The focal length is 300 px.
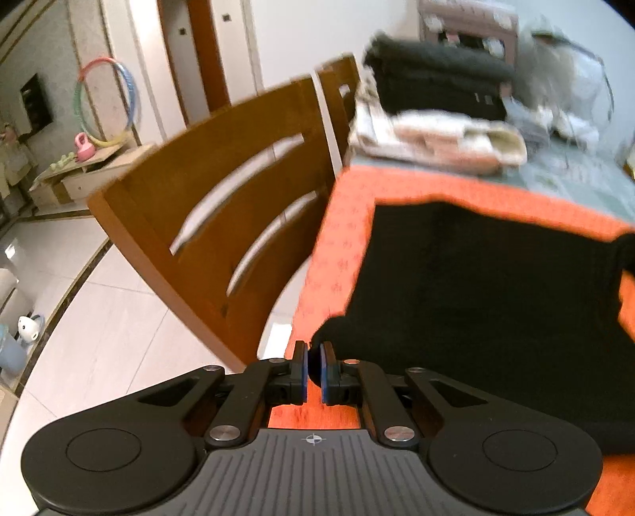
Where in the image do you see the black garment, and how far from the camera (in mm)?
[476,294], 226 mm

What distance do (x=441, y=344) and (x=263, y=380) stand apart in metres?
0.16

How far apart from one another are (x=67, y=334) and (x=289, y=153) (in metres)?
1.60

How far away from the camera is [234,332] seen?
1.261 feet

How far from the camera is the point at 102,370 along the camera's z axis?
3.452 ft

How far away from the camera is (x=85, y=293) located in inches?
54.91

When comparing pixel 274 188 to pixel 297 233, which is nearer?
pixel 274 188

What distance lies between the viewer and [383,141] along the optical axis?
40.1 cm

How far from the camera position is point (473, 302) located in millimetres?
221

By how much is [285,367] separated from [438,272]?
19.0 cm

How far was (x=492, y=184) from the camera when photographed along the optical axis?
0.37 m

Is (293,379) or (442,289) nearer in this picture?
(293,379)

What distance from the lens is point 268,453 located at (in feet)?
0.18

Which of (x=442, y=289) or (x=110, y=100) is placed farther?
(x=110, y=100)

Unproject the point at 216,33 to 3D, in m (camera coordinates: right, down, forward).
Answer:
(-1.038, -2.600, 2.269)

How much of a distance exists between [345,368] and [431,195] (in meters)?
0.32

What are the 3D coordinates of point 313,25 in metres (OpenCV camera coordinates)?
(0.000, -0.856, 0.746)

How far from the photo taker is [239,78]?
2.68 m
